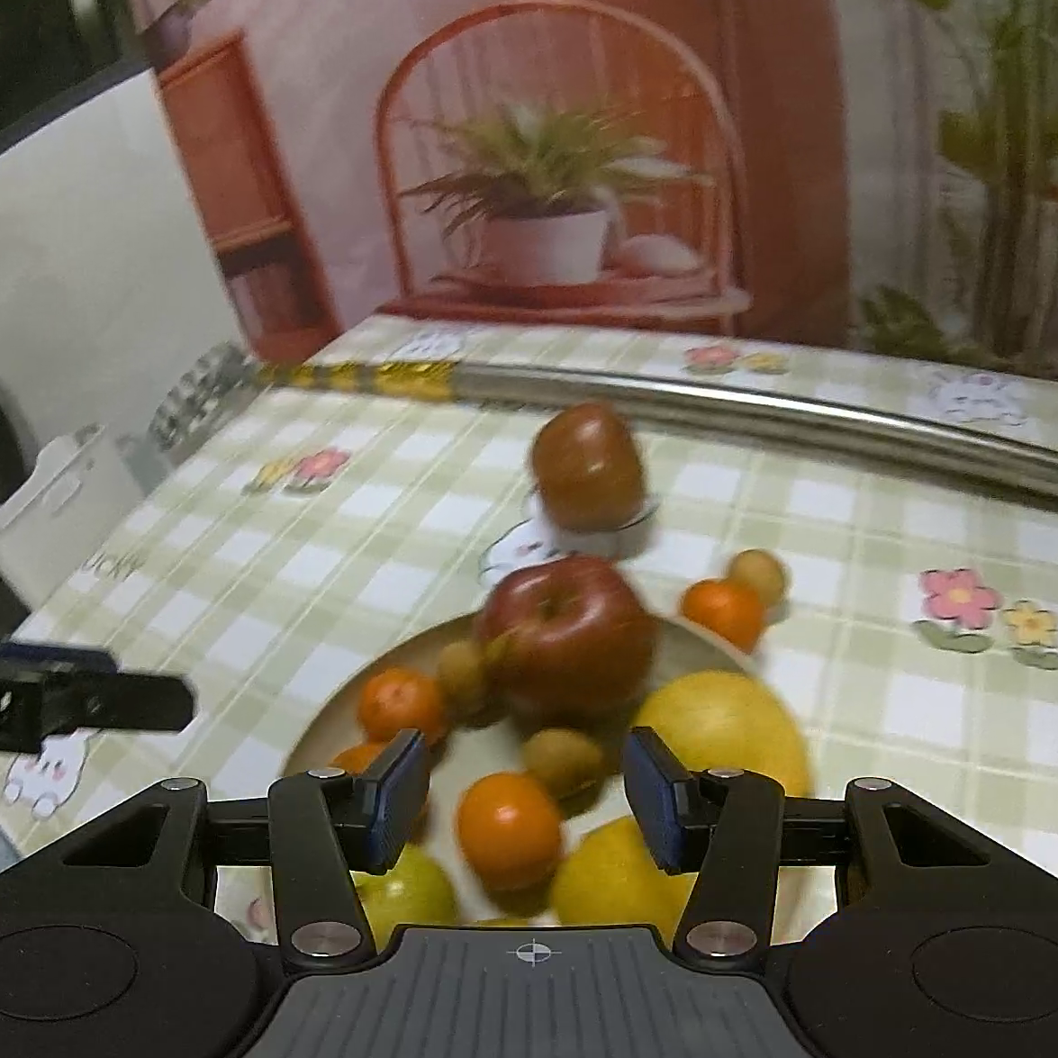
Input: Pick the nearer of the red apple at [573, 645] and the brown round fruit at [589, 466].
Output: the red apple
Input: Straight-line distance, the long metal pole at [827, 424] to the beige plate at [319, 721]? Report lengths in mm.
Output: 312 mm
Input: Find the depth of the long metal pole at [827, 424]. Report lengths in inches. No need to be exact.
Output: 14 in
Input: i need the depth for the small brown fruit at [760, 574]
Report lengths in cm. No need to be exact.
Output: 28 cm
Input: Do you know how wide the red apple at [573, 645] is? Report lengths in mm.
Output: 62 mm
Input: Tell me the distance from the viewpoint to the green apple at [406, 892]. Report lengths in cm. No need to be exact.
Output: 18 cm
